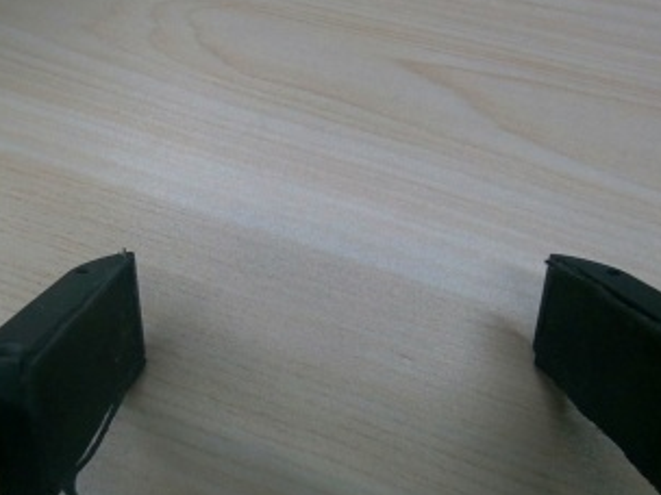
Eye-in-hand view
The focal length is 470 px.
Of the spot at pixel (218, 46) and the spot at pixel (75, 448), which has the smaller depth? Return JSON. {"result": "spot at pixel (75, 448)"}
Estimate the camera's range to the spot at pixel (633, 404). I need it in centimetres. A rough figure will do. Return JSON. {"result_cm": 7}
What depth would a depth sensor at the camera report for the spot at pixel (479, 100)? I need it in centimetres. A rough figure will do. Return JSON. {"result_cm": 14}
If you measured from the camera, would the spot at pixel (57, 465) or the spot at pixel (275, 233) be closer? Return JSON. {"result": "spot at pixel (57, 465)"}
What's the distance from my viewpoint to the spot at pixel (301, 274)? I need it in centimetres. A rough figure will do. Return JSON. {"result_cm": 11}
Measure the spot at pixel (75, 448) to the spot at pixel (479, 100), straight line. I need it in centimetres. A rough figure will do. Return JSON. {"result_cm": 13}
